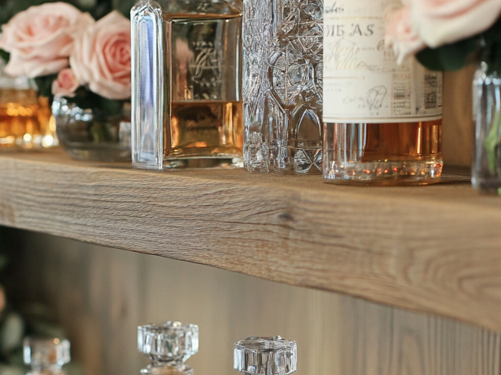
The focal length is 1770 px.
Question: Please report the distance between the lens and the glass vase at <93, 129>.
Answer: ~5.8 feet.

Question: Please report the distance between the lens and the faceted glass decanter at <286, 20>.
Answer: ~4.9 feet.

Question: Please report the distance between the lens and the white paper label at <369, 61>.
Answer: ~4.3 feet.

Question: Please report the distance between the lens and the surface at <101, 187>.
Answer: ~5.1 feet.

